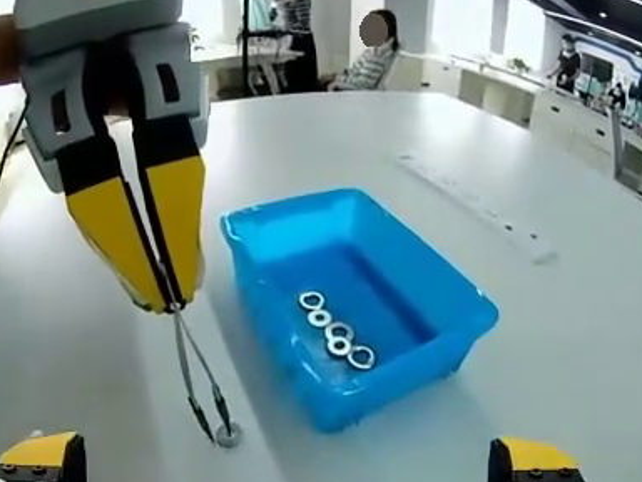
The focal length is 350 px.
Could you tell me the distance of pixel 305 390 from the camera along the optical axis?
0.557 ft

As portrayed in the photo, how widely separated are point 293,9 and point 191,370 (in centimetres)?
240.7

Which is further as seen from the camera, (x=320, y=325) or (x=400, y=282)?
(x=400, y=282)

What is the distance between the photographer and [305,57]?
230.2cm

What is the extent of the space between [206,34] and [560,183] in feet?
11.70

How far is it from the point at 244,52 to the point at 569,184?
1.75 meters

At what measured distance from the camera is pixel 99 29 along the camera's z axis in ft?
0.37

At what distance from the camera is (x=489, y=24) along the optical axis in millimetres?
4164

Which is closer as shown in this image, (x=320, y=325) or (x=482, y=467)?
(x=482, y=467)

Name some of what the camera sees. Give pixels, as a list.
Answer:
- tweezers [198,379]

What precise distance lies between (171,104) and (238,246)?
0.12 meters

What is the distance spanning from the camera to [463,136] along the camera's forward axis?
2.198 feet

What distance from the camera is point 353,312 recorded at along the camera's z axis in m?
0.25

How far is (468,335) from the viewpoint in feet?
0.57

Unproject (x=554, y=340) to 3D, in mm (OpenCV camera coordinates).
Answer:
(194, 74, 236)

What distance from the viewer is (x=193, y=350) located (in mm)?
213

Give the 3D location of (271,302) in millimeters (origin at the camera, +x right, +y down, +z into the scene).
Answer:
(-27, 33, 191)

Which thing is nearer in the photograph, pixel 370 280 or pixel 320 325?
pixel 320 325
